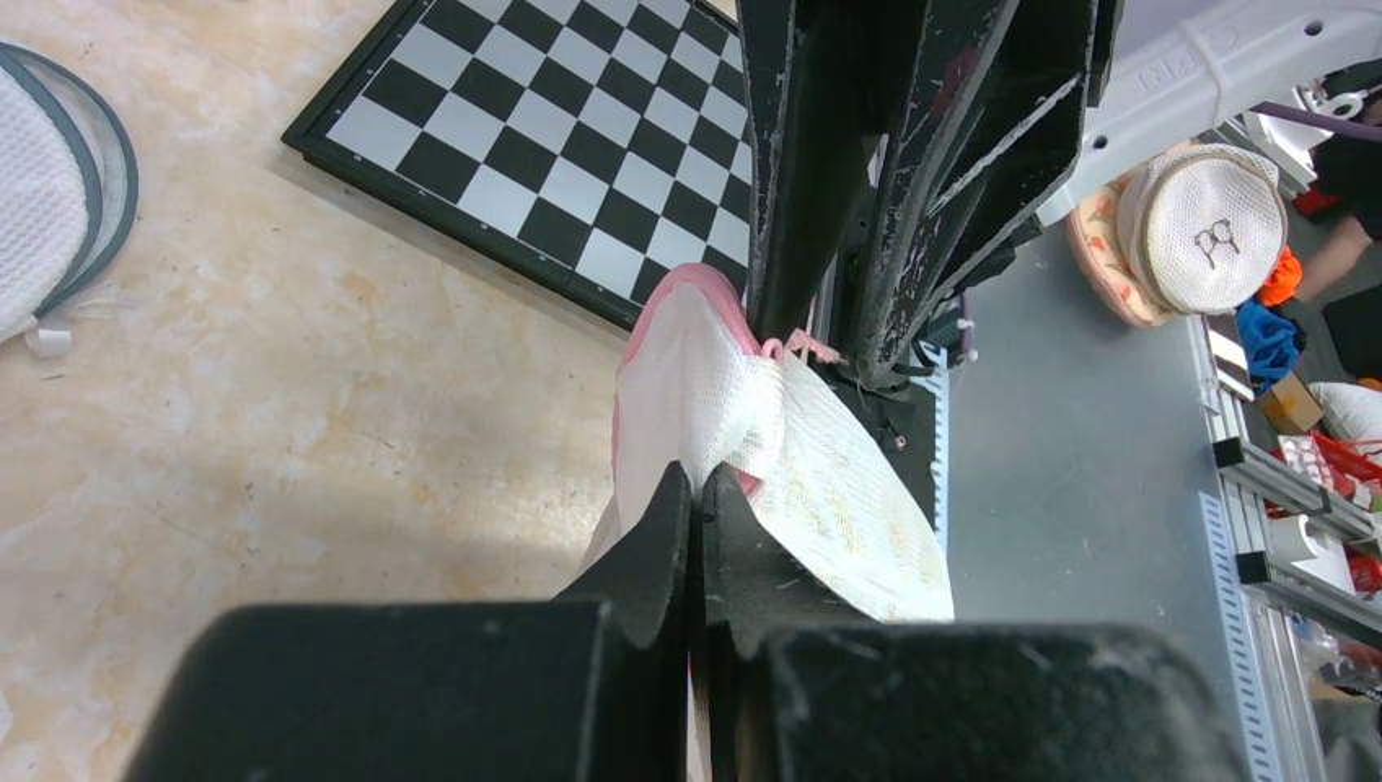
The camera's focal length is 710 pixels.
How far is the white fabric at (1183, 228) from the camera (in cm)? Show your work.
Actual size: about 18.0 cm
Edges: (1117, 228), (1285, 228)
Size in the image = 1285 - 1117 = 168 px
Depth = focal length * actual size / size in the image = 710 * 18.0 / 168 = 76.1 cm
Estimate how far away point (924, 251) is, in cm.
14.6
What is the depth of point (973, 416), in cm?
56.8
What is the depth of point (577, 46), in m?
0.475
